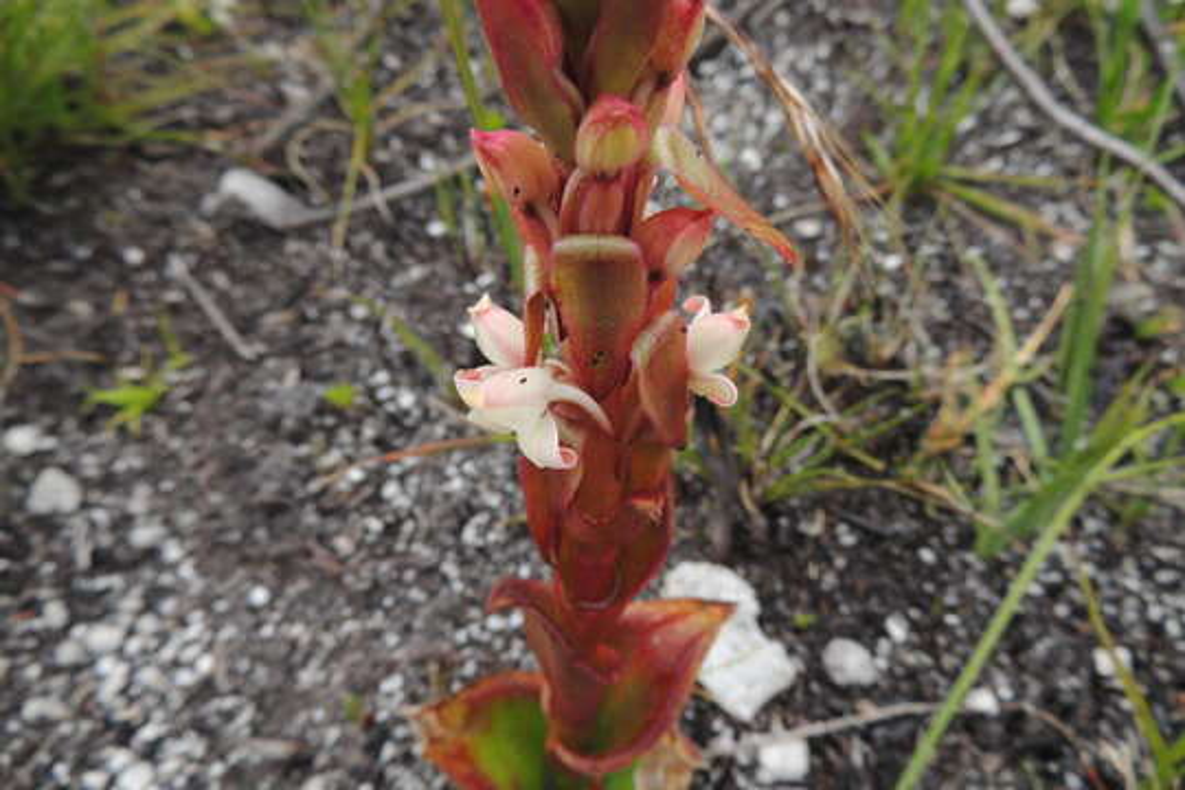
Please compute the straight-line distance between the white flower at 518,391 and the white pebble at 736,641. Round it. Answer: Approx. 11 cm
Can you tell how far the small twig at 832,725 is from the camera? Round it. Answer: Approx. 24 cm
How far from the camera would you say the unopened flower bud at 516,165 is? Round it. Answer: Approx. 15 cm
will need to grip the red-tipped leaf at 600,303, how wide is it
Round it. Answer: Approx. 1 cm
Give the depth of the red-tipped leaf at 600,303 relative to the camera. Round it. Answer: Approx. 15 cm
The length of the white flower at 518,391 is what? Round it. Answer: Approx. 2 cm
